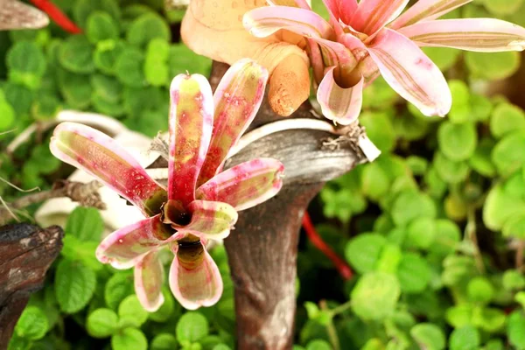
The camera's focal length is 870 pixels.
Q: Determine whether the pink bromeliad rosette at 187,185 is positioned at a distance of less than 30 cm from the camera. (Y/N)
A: N
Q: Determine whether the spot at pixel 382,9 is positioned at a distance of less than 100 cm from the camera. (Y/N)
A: Y
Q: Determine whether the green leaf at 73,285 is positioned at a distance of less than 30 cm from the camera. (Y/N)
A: N
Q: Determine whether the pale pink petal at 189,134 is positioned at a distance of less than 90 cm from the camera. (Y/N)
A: Y
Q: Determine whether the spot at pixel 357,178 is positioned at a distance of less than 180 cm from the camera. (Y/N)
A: Y
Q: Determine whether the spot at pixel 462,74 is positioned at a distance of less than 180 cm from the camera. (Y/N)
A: Y
